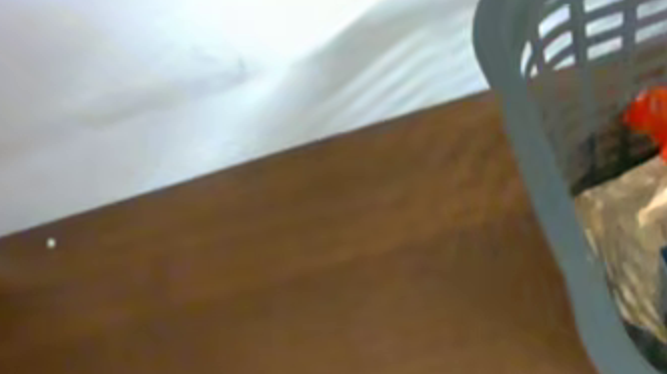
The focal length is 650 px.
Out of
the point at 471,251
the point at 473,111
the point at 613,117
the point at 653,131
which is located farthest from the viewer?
the point at 473,111

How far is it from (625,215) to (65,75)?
19.32 inches

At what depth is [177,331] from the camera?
2.238ft

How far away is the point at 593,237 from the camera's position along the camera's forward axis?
0.51 meters

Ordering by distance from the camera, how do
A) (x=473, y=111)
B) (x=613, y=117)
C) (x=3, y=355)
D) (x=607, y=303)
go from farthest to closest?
(x=3, y=355) → (x=473, y=111) → (x=613, y=117) → (x=607, y=303)

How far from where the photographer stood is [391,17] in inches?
23.49

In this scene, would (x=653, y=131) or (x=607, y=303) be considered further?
(x=653, y=131)

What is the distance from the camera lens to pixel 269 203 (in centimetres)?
71.8

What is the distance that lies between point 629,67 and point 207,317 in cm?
46.3

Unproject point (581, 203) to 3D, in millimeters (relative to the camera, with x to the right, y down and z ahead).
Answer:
(213, 13, 535)

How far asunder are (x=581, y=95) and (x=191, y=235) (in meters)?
0.44

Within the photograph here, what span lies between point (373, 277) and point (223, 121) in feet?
0.73

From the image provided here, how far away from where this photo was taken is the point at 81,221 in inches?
31.29

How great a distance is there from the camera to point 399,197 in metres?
0.67

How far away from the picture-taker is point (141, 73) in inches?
24.77

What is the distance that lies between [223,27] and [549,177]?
14.25 inches

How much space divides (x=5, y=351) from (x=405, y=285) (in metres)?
0.44

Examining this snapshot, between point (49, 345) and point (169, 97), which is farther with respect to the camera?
point (49, 345)

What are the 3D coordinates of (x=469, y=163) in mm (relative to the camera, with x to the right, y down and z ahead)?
(139, -25, 655)

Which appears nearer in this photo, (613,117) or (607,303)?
(607,303)

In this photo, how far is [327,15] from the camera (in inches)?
23.20

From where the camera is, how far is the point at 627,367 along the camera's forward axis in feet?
0.85

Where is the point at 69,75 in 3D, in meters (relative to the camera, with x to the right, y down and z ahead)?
(-0.225, -0.096, 0.622)
